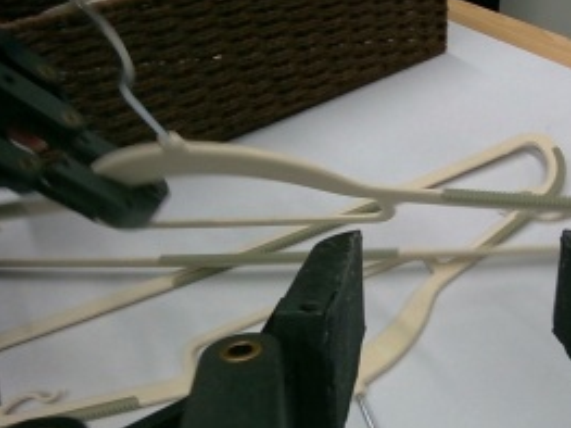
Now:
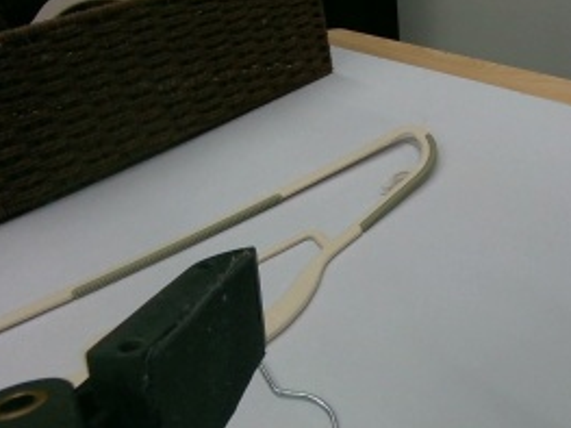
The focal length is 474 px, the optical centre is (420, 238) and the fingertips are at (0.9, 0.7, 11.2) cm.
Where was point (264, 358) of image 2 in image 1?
[367, 398]
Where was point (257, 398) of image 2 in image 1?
out of view
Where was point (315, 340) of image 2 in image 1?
[423, 387]
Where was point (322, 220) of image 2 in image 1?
[434, 237]
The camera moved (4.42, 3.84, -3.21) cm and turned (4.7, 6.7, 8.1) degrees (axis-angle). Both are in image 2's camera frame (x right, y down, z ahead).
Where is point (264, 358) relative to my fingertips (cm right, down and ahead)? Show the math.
Same point in image 1: (367, 398)
Lens distortion: small
Without the rotation = (367, 398) rotated by (-4.7, -6.7, -8.1) degrees = (335, 456)
Shift in y = 456 - 358 = 98 px
Pixels from centre = 456 - 238 = 218 px
Depth = (focal length × move down - pixels from centre × move ahead) / shift = (474 × 3.84 - 218 × (-3.21)) / 98 = (1820.16 - (-699.78)) / 98 = 2519.94 / 98 = 25.7 cm
Right of the camera = (x - centre x) × depth / focal length = (264 - 420) × 25.7 / 474 = -8.5 cm
Down from the camera = (y - centre y) × depth / focal length = (358 - 238) × 25.7 / 474 = 6.5 cm
Offset = (right, down, depth) - fingertips = (-8.5, 6.5, 25.7) - (0.9, 0.7, 11.2) = (-9.4, 5.8, 14.5) cm
If I closed now, would that point be between the fingertips? no
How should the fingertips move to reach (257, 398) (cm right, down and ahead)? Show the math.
Same point in image 1: out of view, so can't triangulate
Estimated depth ≈ 23.5 cm
Right of the camera = (x - centre x) × depth / focal length = (257 - 420) × 23.5 / 474 = -8.1 cm
Down from the camera = (y - centre y) × depth / focal length = (398 - 238) × 23.5 / 474 = 7.9 cm
Offset = (right, down, depth) - fingertips = (-8.1, 7.9, 23.5) - (0.9, 0.7, 11.2) = (-9.0, 7.2, 12.3) cm
If I closed now, would that point be between the fingertips? no
